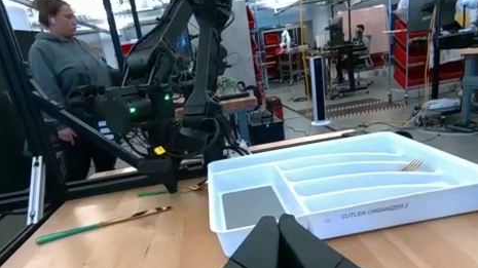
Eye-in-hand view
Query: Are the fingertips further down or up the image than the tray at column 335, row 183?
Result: down
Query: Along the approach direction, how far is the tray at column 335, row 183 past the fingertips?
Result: 39.5 centimeters
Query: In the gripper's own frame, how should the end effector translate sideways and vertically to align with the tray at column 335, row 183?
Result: 13.2 centimeters right / 13.6 centimeters down
